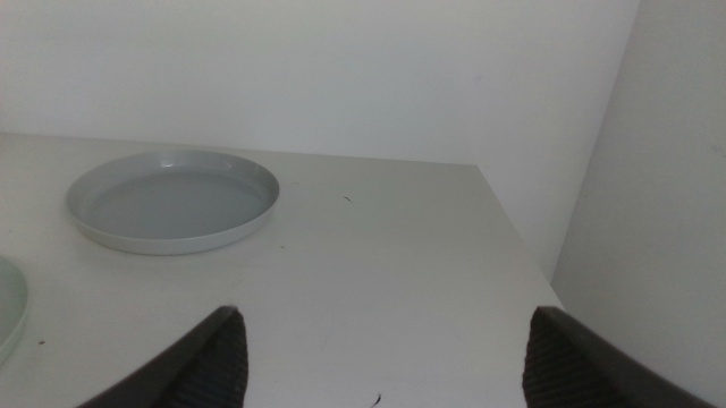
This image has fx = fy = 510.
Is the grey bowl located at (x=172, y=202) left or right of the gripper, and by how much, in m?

left by 0.193

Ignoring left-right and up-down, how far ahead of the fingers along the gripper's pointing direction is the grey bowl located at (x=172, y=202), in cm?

36.7

